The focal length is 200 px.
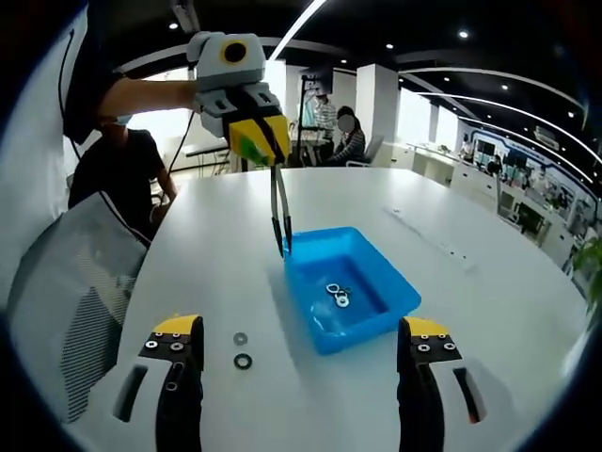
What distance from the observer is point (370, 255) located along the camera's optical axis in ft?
0.890

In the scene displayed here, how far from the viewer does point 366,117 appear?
350.5 centimetres

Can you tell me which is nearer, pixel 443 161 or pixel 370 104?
pixel 443 161

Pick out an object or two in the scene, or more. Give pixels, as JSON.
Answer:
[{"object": "mesh chair", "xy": [75, 282]}, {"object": "tweezers", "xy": [284, 225]}]

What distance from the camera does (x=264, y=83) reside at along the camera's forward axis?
0.595ft

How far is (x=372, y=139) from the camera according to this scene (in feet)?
6.658

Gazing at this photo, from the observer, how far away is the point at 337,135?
8.002 ft

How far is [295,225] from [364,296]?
218 mm

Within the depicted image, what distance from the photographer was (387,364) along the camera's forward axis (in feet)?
0.536

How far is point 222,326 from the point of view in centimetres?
20.3

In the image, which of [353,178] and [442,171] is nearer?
[353,178]

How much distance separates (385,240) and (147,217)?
1051 mm

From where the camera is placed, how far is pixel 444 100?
143.16 inches

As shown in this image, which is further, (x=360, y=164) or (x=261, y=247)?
(x=360, y=164)

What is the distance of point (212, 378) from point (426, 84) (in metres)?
5.706

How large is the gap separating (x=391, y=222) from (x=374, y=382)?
374mm

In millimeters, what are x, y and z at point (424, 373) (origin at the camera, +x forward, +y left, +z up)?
(68, -63, -74)

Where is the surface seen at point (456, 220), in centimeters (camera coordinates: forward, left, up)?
(48.1, -47.9, 3.4)
